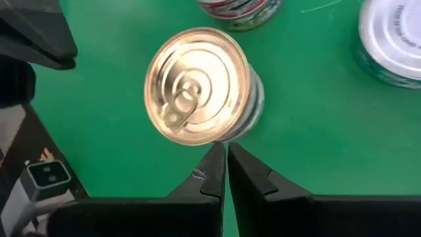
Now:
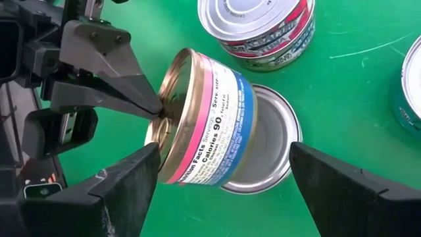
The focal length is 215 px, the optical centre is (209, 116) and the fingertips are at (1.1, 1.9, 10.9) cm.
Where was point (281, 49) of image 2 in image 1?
[259, 7]
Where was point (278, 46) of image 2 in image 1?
[256, 4]
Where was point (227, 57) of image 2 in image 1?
[210, 21]
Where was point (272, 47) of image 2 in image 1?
[250, 5]
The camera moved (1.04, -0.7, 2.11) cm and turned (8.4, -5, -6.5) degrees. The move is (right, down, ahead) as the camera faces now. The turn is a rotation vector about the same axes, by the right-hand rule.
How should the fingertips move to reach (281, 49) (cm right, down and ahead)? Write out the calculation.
Same point in image 1: (259, 7)
Lens distortion: small
Corrected for the turn = (259, 7) rotated by (-8.4, 5, 6.5) degrees = (286, 49)
Shift in x = 286 - 281 = 5 px, too small to triangulate
Depth by eye ≈ 16.7 cm
Right of the camera = (x - centre x) * depth / focal length = (281 - 209) * 16.7 / 215 = 5.6 cm
Down from the camera = (y - centre y) * depth / focal length = (49 - 116) * 16.7 / 215 = -5.2 cm
From the fingertips = (right, down, depth) - fingertips = (5.6, -5.2, 16.7) - (1.1, 1.9, 10.9) = (4.5, -7.1, 5.8) cm
Would closing now pinch that exact spot? no
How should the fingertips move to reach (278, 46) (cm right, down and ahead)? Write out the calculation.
Same point in image 1: (256, 4)
Lens distortion: small
Corrected for the turn = (256, 4) rotated by (-8.4, 5, 6.5) degrees = (283, 46)
Shift in x = 283 - 278 = 5 px, too small to triangulate
Depth by eye ≈ 16.2 cm
Right of the camera ≈ 5.3 cm
Down from the camera ≈ -5.4 cm
From the fingertips = (right, down, depth) - fingertips = (5.3, -5.4, 16.2) - (1.1, 1.9, 10.9) = (4.2, -7.3, 5.3) cm
Would closing now pinch that exact spot? no
